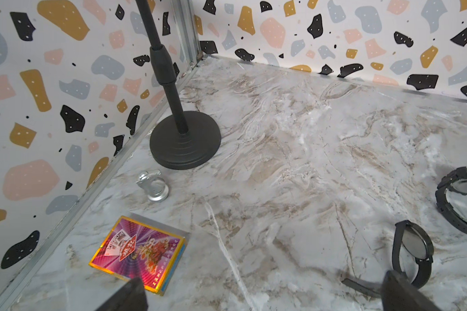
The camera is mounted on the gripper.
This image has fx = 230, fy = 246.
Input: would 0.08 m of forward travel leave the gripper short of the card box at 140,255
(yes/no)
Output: yes
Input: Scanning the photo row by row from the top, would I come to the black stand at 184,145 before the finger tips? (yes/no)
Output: Yes.
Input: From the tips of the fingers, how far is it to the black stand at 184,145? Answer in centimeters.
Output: My estimate: 29.6 cm.
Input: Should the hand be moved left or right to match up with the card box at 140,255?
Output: That's left.
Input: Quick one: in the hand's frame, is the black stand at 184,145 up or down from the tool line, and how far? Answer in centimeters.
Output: You'd move 6.1 cm down.
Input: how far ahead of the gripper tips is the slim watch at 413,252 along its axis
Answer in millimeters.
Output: The slim watch at 413,252 is 131 mm ahead.
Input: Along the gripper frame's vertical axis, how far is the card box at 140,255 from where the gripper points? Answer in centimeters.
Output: Go 12.6 cm down.
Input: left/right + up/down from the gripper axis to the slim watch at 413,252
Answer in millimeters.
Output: Shift 181 mm right and 127 mm down.
